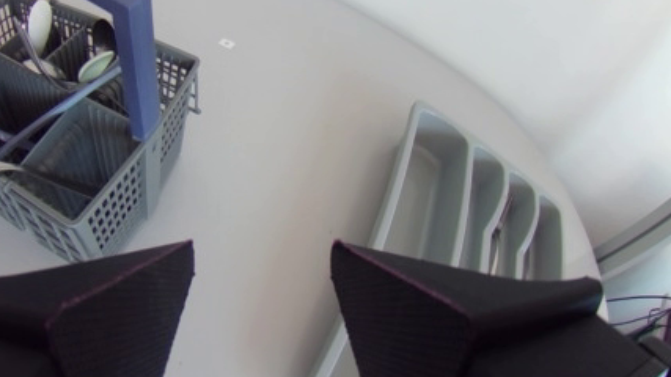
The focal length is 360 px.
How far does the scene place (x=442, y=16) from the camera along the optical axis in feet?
1.878

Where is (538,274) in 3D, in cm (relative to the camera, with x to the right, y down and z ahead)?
(28.5, 12.1, 42.8)

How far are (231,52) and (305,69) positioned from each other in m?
0.100

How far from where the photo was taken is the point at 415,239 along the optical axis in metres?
0.384

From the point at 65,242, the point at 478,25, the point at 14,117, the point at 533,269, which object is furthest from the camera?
the point at 478,25

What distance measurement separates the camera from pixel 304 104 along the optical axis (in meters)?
0.417

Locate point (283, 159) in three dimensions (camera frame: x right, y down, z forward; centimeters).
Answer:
(-5.3, -3.0, 36.4)

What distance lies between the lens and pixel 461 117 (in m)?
0.554

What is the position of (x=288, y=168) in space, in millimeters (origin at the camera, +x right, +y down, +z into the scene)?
(-48, -20, 361)

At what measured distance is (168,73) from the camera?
0.750ft

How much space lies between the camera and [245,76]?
0.402 metres

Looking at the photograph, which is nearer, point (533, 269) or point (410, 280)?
point (410, 280)

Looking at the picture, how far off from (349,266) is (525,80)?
663mm

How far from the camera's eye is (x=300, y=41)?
0.480m

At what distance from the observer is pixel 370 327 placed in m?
0.094

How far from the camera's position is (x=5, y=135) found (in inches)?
6.85

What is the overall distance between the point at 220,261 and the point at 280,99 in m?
0.208

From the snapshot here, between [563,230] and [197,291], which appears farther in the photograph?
[563,230]

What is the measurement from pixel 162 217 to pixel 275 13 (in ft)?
1.216

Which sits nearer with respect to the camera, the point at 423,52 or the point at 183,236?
the point at 183,236

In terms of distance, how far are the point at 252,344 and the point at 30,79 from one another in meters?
0.261

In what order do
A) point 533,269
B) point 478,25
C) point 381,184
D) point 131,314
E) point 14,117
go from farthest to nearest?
point 478,25 > point 533,269 > point 381,184 > point 14,117 > point 131,314

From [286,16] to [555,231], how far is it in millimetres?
513
